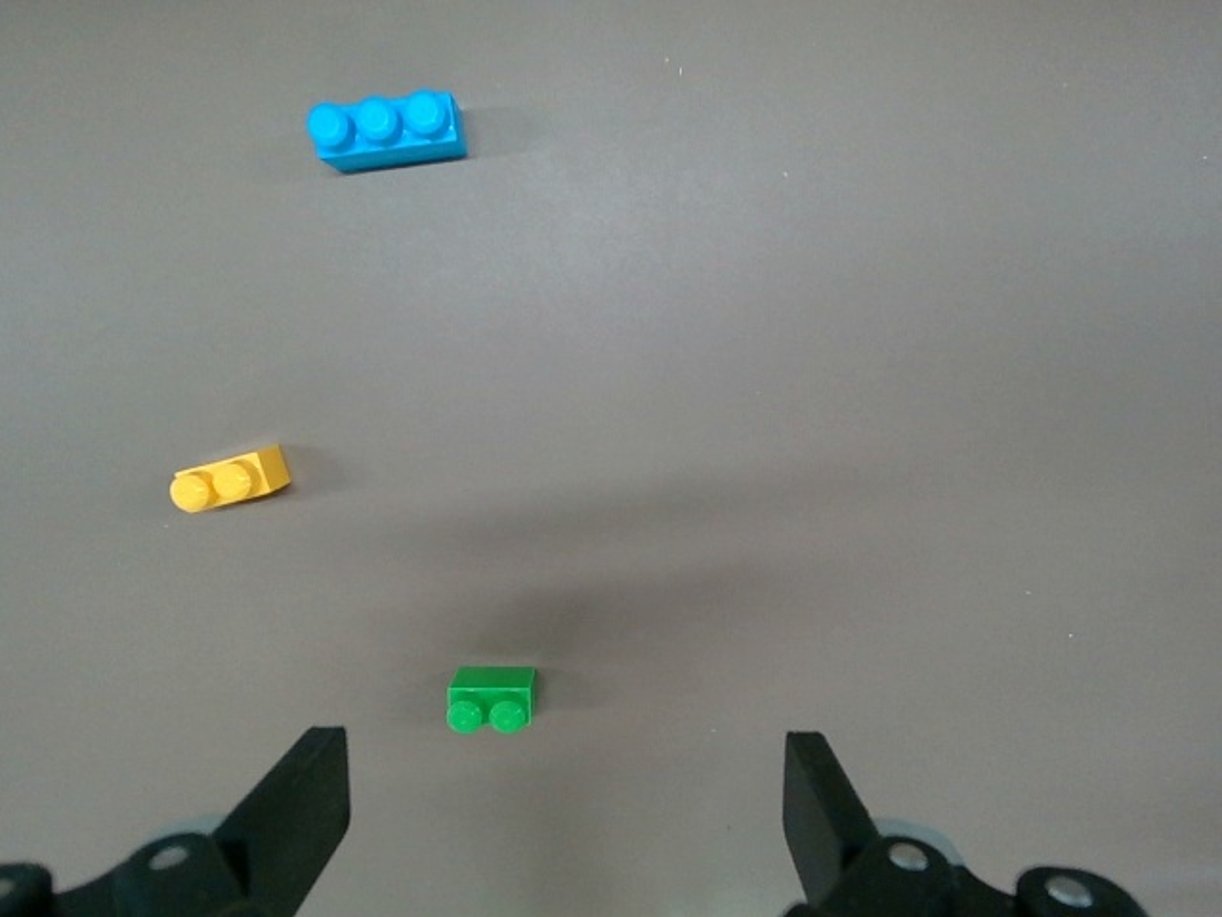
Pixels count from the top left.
Is the green brick seen at (491, 702)'s width bigger than 3.8 inches? True or false?

False

For this image, determine the depth of the green brick seen at (491, 702). In inches, please.

21.8 inches

